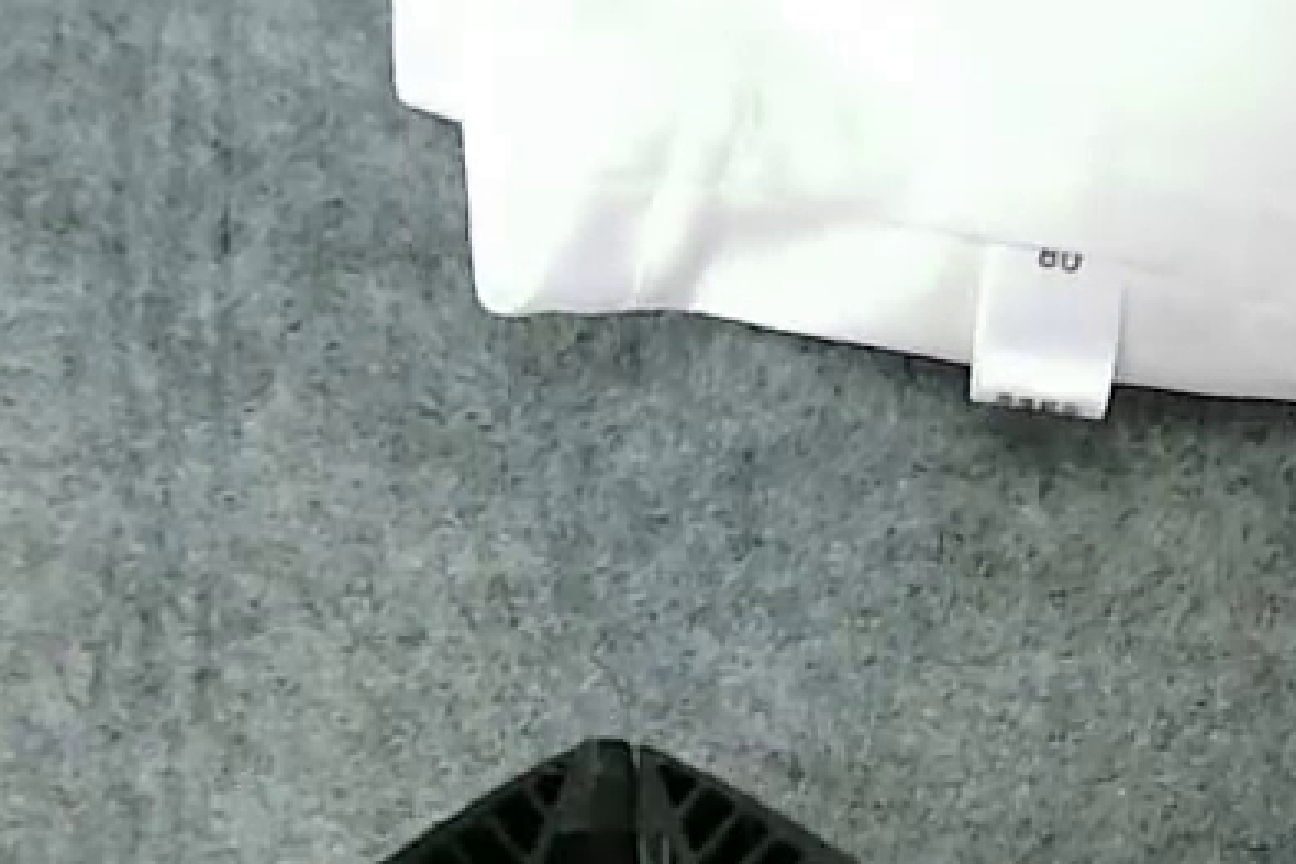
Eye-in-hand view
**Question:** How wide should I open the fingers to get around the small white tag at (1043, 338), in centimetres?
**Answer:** ~1.6 centimetres

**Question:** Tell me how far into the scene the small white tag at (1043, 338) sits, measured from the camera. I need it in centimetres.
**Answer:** ~16.3 centimetres

